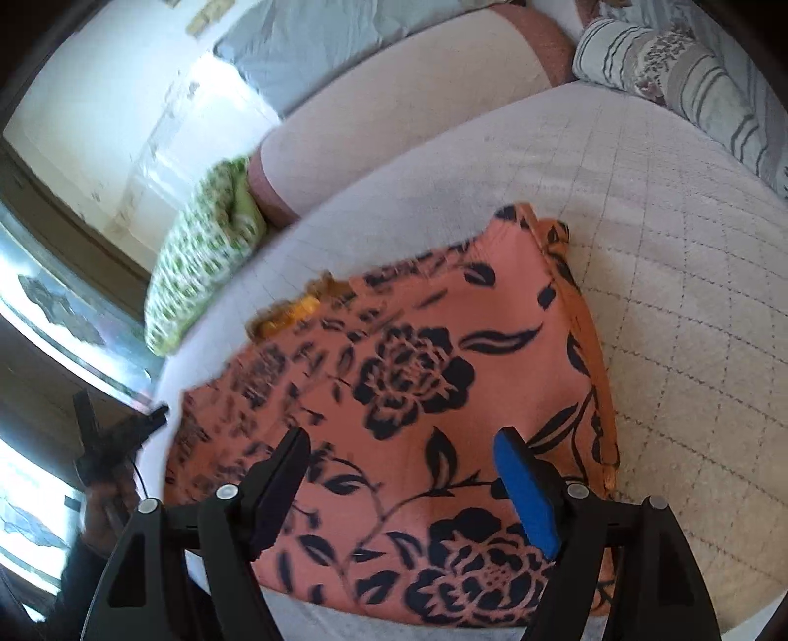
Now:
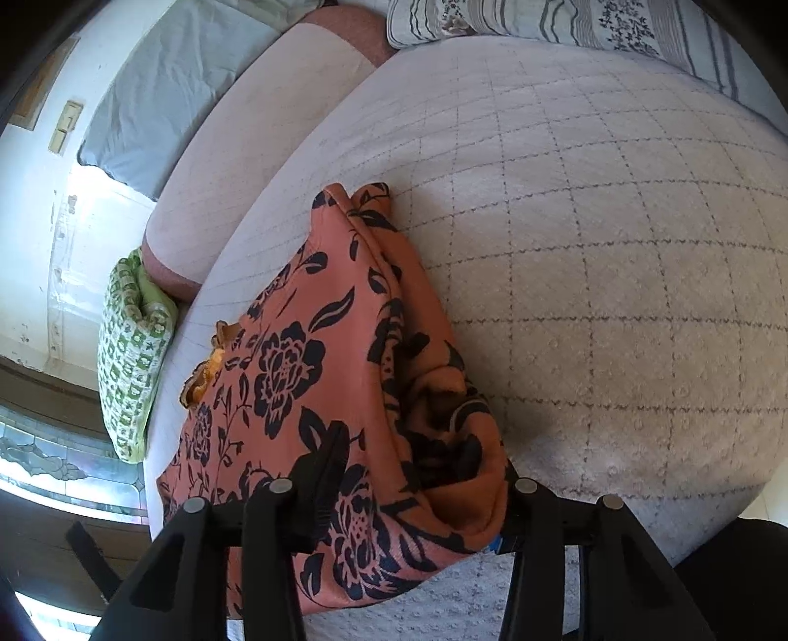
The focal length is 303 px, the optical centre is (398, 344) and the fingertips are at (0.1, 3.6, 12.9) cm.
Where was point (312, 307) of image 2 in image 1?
[467, 322]
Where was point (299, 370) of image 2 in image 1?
[436, 382]
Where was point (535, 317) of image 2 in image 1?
[669, 436]
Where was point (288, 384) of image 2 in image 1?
[416, 390]
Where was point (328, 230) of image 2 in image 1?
[508, 250]
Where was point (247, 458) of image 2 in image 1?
[328, 439]
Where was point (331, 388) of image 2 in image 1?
[477, 425]
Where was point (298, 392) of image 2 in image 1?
[430, 407]
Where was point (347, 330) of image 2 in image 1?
[511, 372]
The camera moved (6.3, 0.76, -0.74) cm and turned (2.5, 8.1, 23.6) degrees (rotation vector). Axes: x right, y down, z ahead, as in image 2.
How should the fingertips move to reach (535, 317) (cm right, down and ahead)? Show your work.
In image 1: (669, 436)
Lens distortion: too large to triangulate
Depth: about 11.9 cm
Right of the camera: about 5.8 cm
Down from the camera: about -1.1 cm
Offset = (right, down, depth) - fingertips = (5.8, -1.1, 11.9) - (0.1, 3.6, 12.9) = (5.7, -4.7, -1.0) cm
Between the fingers? no
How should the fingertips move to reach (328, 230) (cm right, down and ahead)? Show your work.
In image 1: (508, 250)
Lens distortion: too large to triangulate
Depth: about 18.4 cm
Right of the camera: about -4.6 cm
Down from the camera: about -7.5 cm
Offset = (right, down, depth) - fingertips = (-4.6, -7.5, 18.4) - (0.1, 3.6, 12.9) = (-4.7, -11.1, 5.5) cm
Between the fingers? no
